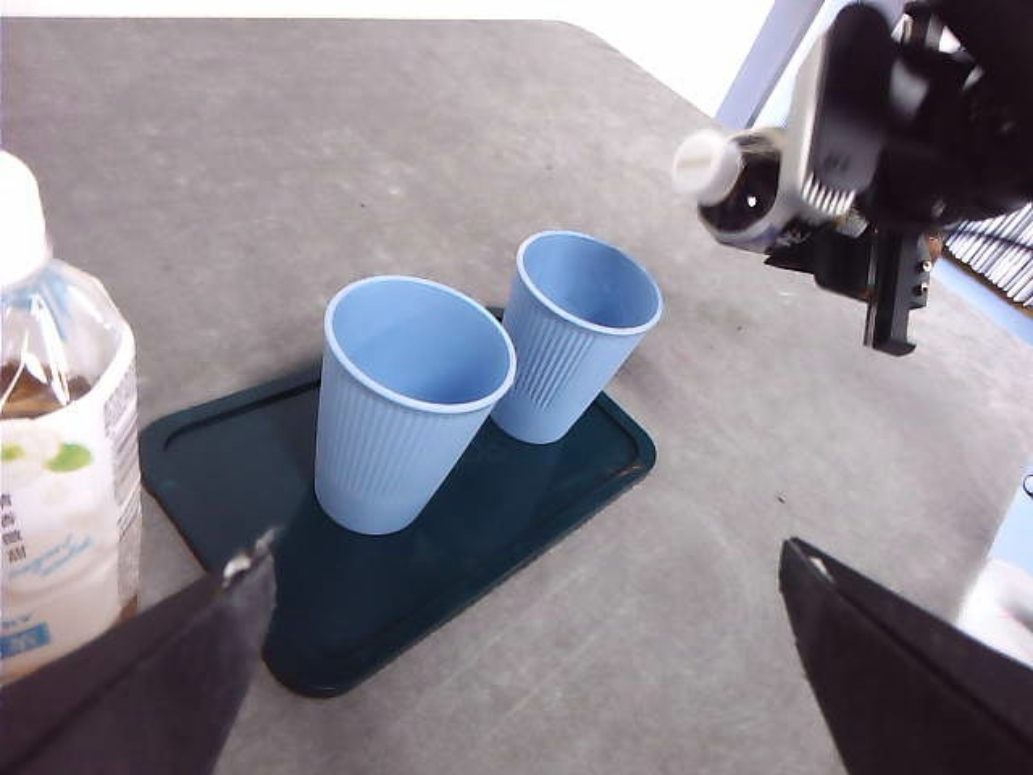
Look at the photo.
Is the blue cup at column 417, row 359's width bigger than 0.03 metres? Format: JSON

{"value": true}

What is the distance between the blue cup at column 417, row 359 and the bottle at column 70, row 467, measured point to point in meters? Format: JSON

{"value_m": 0.204}

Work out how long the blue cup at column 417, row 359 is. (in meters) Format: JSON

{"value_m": 0.122}

